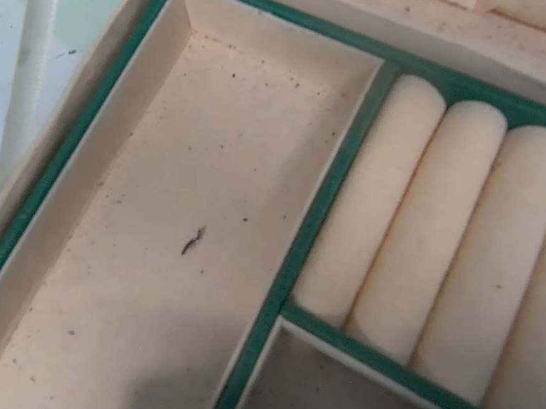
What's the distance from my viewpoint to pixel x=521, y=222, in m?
Estimated at 0.117 m.

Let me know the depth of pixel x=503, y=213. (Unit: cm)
Depth: 11.8 cm.

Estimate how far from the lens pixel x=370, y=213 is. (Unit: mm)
Somewhere near 120 mm.

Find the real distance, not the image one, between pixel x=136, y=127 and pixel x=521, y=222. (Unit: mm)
The distance is about 131 mm.

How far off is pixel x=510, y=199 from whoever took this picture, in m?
Pixel x=510, y=199 sits about 0.119 m away.

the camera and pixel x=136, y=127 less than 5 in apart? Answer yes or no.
no

